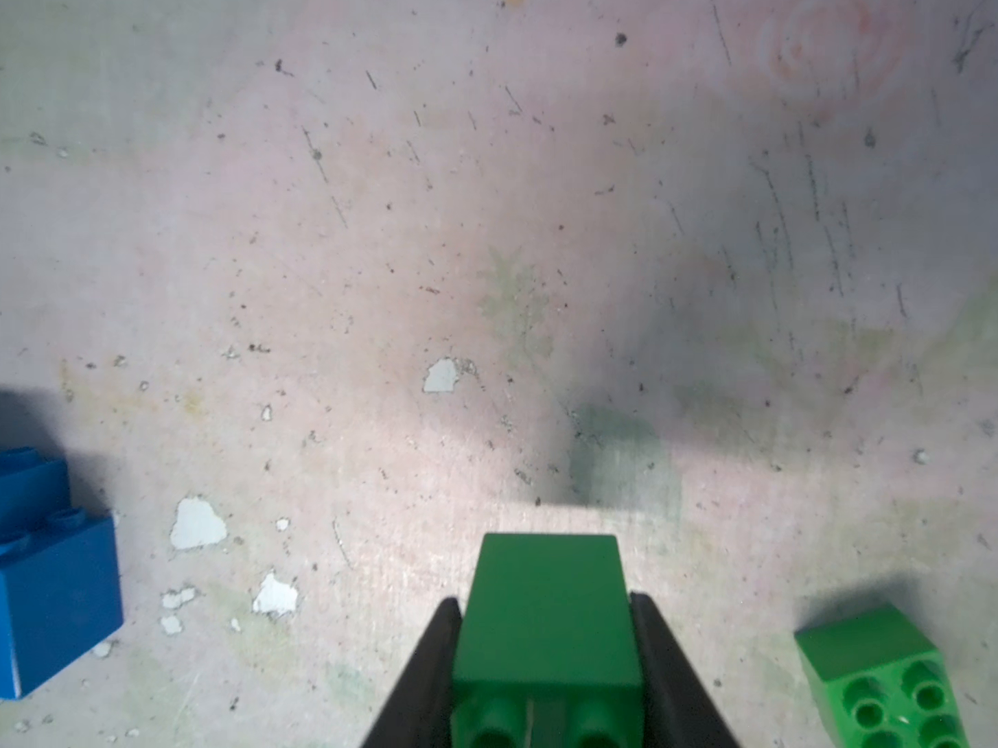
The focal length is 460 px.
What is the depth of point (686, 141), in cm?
13.4
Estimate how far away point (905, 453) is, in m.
0.137
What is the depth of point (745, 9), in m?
0.129
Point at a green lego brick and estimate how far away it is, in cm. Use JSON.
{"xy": [549, 669], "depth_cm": 7.0}
